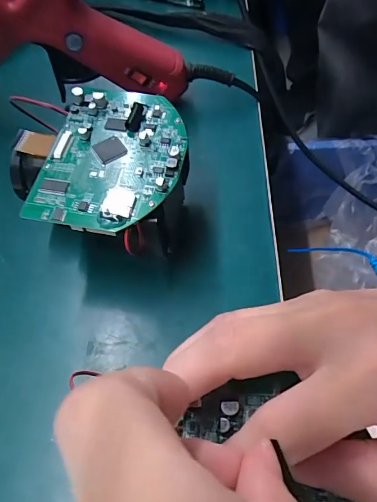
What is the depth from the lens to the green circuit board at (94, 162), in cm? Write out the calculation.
Opposite edges: (41, 169), (186, 169)
Actual size across the view ≈ 7.5 cm
Apparent size = 186 - 41 = 145 px
Focal length ≈ 400 px
Distance = focal length · actual size / apparent size = 400 · 7.5 / 145 = 20.7 cm
